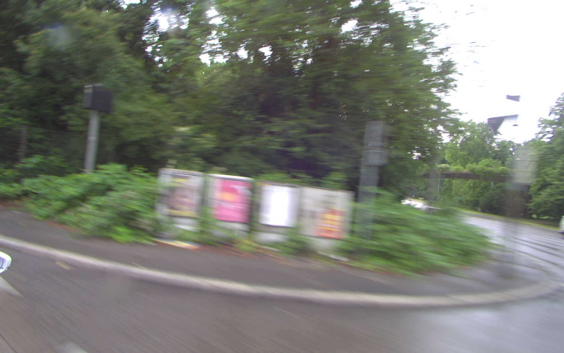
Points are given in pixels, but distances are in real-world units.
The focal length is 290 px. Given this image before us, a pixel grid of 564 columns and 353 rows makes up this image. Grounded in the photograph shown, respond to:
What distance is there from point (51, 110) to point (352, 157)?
10.7 metres

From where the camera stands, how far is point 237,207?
631 centimetres

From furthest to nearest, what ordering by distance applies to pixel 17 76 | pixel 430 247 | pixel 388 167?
pixel 388 167 > pixel 17 76 > pixel 430 247

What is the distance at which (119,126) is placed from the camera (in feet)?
27.6

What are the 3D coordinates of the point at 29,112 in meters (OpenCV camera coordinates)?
(-7.19, -1.95, 8.20)

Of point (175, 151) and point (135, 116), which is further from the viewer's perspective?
point (175, 151)

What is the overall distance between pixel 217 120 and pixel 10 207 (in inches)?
304

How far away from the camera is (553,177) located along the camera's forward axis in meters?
40.6

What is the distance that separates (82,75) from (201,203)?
18.7 ft

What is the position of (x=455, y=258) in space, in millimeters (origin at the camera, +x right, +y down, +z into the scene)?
(4456, 1830, 7494)

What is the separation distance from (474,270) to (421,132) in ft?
21.3

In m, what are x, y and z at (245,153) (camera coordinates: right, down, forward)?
(-1.55, -1.23, 11.78)

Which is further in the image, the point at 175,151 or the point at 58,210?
the point at 175,151

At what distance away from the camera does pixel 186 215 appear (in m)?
6.07

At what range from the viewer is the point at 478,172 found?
55.4 metres

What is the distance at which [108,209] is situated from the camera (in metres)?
5.48

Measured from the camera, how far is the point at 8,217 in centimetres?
597

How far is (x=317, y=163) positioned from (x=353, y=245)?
477 centimetres

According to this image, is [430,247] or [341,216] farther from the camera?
[430,247]

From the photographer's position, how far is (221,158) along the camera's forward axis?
1009 cm

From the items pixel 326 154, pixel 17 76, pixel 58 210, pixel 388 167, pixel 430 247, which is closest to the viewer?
pixel 58 210

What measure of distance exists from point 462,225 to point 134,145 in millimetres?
10357

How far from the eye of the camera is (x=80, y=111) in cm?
854
